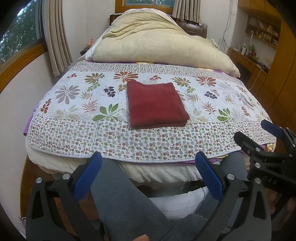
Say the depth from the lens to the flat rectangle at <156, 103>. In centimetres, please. 46.4 centimetres.
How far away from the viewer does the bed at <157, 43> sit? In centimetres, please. 78.0 centimetres.
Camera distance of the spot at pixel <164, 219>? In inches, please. 9.5 inches.
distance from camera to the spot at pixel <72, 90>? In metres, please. 0.534 metres.
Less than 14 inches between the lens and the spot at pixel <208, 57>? No.
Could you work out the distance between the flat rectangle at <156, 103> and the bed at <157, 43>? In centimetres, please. 66.5 centimetres.
